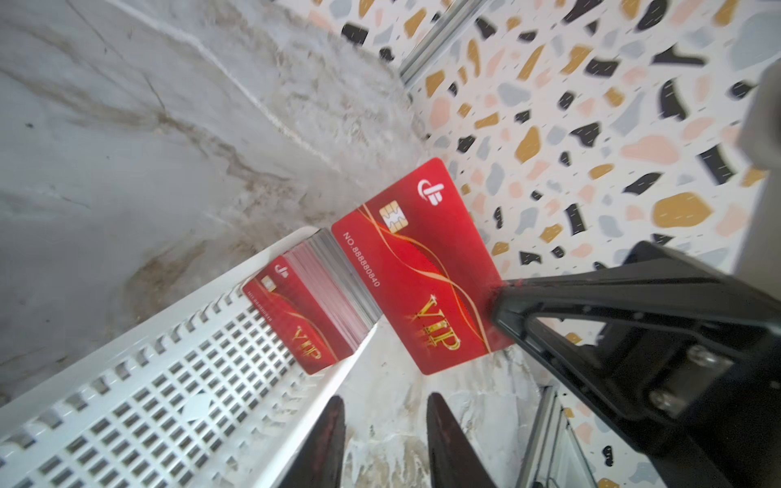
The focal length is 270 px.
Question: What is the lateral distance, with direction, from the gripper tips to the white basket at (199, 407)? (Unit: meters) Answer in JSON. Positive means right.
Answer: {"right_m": -0.117}

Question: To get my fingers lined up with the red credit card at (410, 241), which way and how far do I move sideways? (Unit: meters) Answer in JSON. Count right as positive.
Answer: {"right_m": 0.010}

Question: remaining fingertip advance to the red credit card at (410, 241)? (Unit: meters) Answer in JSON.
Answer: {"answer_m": 0.041}

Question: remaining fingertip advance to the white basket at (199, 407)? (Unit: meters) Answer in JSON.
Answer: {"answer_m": 0.050}

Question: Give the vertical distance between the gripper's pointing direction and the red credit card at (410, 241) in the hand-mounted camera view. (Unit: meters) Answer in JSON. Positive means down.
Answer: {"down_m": -0.041}

